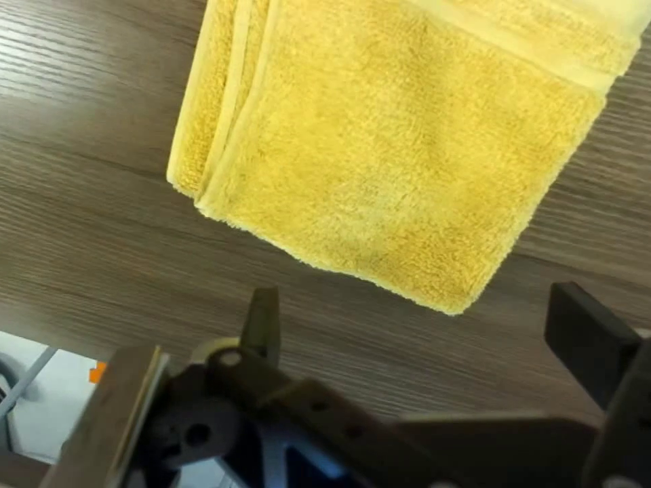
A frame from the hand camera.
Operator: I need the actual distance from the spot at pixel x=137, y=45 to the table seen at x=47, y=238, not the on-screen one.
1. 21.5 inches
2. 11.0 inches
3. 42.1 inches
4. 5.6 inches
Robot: 4
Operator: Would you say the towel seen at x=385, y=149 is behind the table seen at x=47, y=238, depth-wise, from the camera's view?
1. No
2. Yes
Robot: 1
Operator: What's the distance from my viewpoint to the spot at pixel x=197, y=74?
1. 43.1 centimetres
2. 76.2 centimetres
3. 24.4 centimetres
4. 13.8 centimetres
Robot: 3
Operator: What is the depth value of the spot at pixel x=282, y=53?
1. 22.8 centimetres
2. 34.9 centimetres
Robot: 1
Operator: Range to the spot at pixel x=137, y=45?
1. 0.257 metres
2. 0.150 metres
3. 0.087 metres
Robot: 1
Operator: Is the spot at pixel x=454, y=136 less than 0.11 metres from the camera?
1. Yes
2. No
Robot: 2
